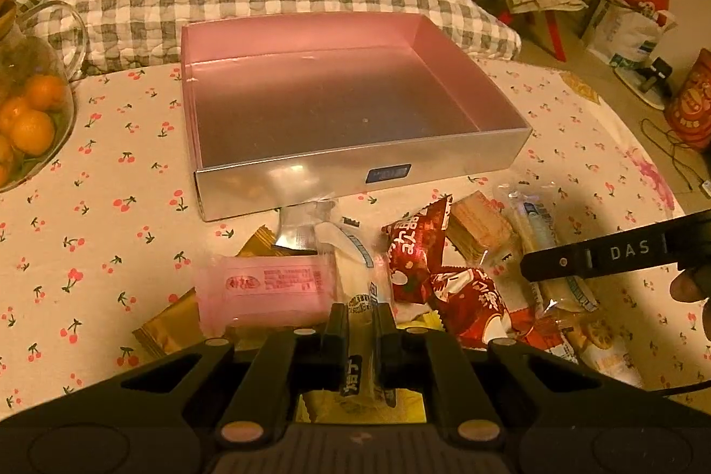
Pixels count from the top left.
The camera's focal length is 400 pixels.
[request] The grey checked cushion at (133, 3) vs the pink packet, which is nearer the lens?
[reply] The pink packet is nearer the lens.
[request] Need the pink packet's length.
[reply] Looks like 2.8 inches.
